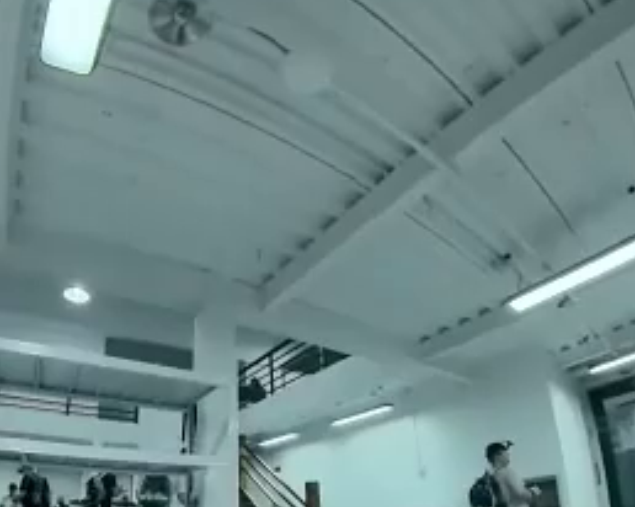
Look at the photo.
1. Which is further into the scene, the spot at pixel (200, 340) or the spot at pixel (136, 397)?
The spot at pixel (200, 340), it's more distant.
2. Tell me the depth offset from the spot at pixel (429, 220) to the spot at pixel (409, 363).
Looks like 138 cm.
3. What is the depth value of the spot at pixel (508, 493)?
I'd estimate 305 cm.
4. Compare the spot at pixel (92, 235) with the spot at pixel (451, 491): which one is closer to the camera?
the spot at pixel (92, 235)
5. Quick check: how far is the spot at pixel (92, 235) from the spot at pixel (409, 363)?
About 340 cm, straight-line.
